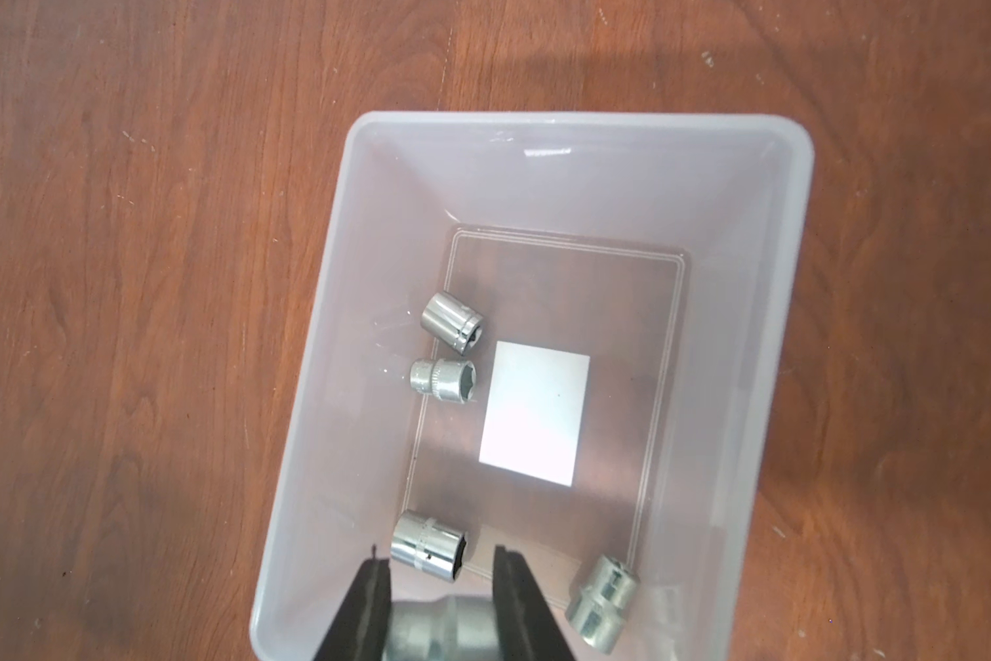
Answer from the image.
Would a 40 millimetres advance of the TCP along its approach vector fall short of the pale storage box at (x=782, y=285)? No
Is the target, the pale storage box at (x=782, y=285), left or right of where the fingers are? For the pale storage box at (x=782, y=285), it's right.
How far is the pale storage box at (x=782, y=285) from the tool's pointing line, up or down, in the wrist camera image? About 56 millimetres up.
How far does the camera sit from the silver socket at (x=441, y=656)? I'd say 70 millimetres.
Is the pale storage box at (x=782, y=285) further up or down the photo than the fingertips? The pale storage box at (x=782, y=285) is further up in the photo.
